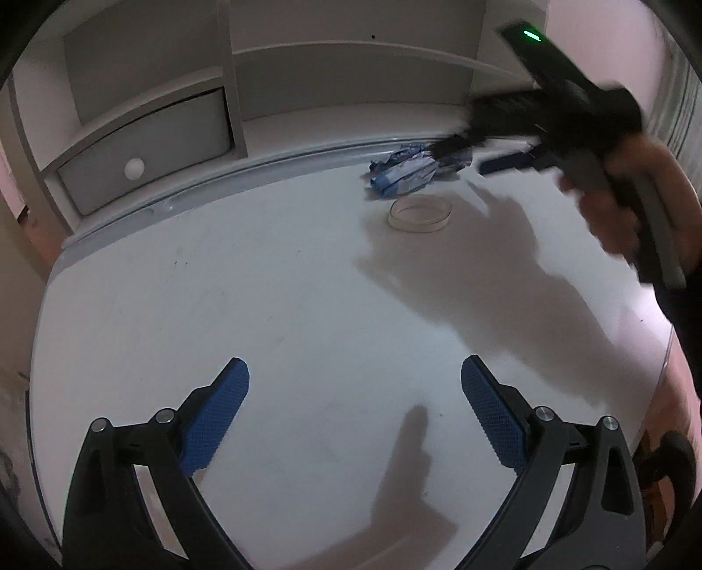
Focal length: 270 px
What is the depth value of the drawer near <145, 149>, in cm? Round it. about 20 cm
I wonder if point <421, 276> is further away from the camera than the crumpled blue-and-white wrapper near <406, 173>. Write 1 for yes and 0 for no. 0
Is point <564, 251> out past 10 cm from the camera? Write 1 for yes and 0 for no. 1
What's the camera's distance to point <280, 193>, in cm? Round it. about 23 cm
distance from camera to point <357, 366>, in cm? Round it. about 14 cm
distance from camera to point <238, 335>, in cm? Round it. about 15 cm
